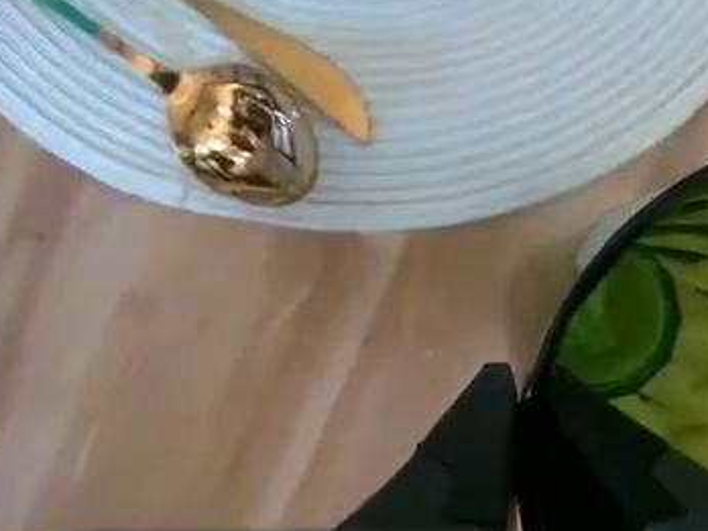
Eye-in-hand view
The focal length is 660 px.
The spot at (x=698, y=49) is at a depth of 0.228m.
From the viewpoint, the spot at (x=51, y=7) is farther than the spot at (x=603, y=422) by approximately 0.167m.
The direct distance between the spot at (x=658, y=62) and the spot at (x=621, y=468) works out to 0.207m.
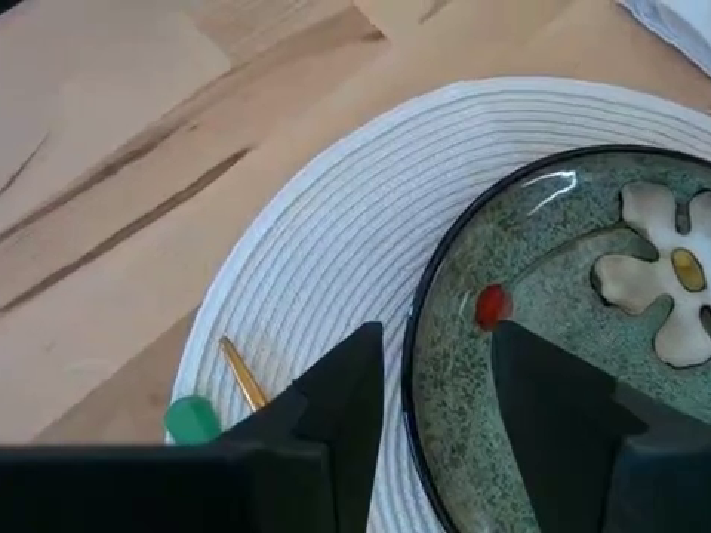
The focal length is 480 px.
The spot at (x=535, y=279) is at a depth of 0.218m.
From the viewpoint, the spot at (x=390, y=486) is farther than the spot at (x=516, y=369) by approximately 0.122m.
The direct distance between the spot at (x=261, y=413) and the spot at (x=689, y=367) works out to 0.222m.
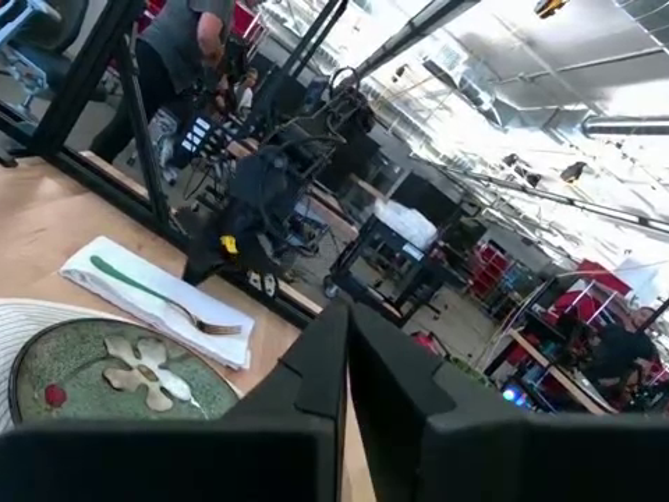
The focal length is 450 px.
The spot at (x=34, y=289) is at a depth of 0.416m.
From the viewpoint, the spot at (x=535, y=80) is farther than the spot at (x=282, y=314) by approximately 3.942m.
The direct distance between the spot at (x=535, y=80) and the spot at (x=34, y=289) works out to 5.206m.
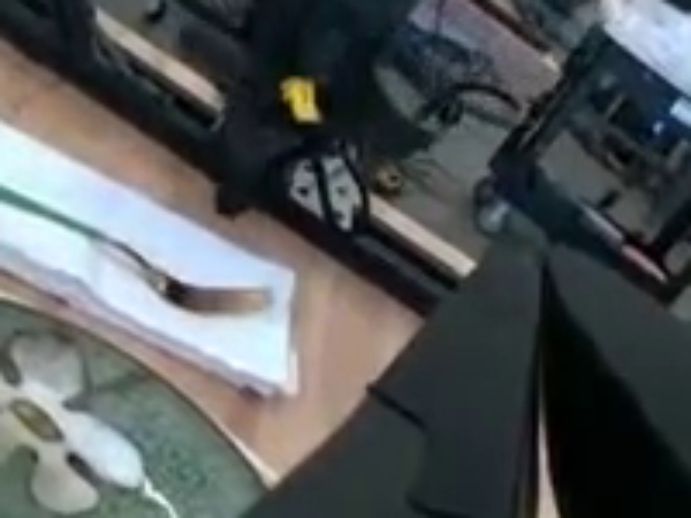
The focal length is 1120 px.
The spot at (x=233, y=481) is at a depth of 0.463m.
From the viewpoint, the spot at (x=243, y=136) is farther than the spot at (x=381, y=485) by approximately 0.701m.
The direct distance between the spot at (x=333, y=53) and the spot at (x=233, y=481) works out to 0.271m.
